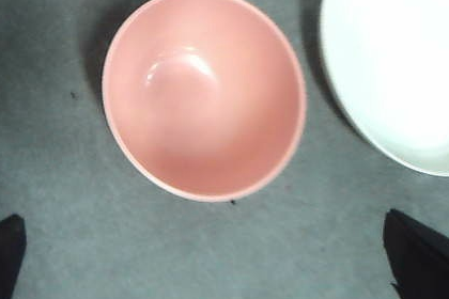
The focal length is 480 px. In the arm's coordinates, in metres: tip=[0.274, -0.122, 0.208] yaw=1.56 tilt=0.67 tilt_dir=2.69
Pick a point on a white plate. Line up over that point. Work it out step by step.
White plate: pixel (423, 38)
Going straight down, the gripper lands at: (111, 228)
Error right in the image ≈ 0.248 m
Error up in the image ≈ 0.152 m
Image right, in the arm's axes = (cos(yaw), sin(yaw)) = (cos(1.56), sin(1.56)) = (0.011, 1.000)
Image up, in the arm's axes = (-sin(yaw), cos(yaw)) = (-1.000, 0.011)
Move = error right * image right + error up * image up = 0.248 * (0.011, 1.000) + 0.152 * (-1.000, 0.011) = (-0.149, 0.250) m
New position = tip + move = (0.274, -0.122) + (-0.149, 0.250) = (0.125, 0.128) m
Distance to move = sqrt((-0.149)^2 + 0.250^2) = 0.291 m
Lined up before the move (within 0.02 m)? 0.291 >= 0.02, so no
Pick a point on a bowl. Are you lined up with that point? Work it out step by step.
Bowl: pixel (204, 92)
Going straight down, the gripper lands at: (111, 228)
Error right in the image ≈ 0.057 m
Error up in the image ≈ 0.089 m
Image right, in the arm's axes = (cos(yaw), sin(yaw)) = (cos(1.56), sin(1.56)) = (0.011, 1.000)
Image up, in the arm's axes = (-sin(yaw), cos(yaw)) = (-1.000, 0.011)
Move = error right * image right + error up * image up = 0.057 * (0.011, 1.000) + 0.089 * (-1.000, 0.011) = (-0.088, 0.058) m
New position = tip + move = (0.274, -0.122) + (-0.088, 0.058) = (0.186, -0.064) m
Distance to move = sqrt((-0.088)^2 + 0.058^2) = 0.105 m
Lined up (within 0.02 m)? 0.105 >= 0.02, so no
